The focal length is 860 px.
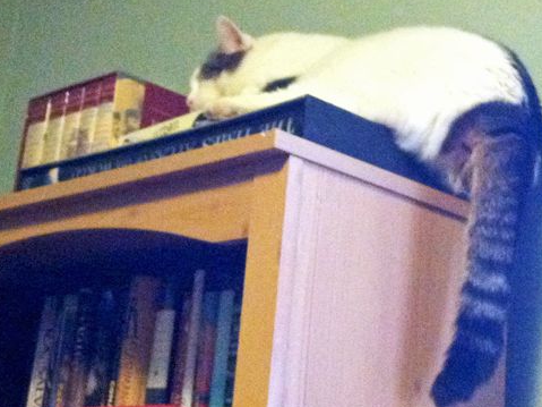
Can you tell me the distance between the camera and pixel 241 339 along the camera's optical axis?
2.47ft

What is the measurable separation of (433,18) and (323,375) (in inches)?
24.5

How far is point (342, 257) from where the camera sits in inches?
31.4

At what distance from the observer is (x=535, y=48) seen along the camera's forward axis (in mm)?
1078

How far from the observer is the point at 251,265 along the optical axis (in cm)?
76

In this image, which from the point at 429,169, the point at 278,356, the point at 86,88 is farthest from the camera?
the point at 86,88

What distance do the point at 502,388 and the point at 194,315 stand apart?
1.21ft

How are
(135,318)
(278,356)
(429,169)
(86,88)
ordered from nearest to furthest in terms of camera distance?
(278,356)
(429,169)
(135,318)
(86,88)

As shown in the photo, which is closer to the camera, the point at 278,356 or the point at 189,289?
the point at 278,356

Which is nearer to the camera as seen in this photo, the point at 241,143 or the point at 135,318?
the point at 241,143

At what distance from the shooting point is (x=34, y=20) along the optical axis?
1885mm

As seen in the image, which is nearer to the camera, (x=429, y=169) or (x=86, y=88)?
(x=429, y=169)

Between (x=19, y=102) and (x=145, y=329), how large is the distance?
909mm

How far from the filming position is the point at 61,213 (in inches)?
40.0

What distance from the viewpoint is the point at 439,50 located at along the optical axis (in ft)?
3.23

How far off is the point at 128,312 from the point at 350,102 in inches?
16.5

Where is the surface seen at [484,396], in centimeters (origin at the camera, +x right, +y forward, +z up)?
(23, 95, -21)

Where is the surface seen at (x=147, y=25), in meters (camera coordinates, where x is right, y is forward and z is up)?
(-0.23, 1.63, 0.34)

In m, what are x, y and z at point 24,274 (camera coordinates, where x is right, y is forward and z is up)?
(-0.38, 1.35, -0.11)

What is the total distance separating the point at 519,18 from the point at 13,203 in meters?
0.68

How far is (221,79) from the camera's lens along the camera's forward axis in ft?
4.08

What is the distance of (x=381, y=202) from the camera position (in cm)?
85

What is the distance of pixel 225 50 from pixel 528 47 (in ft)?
1.35
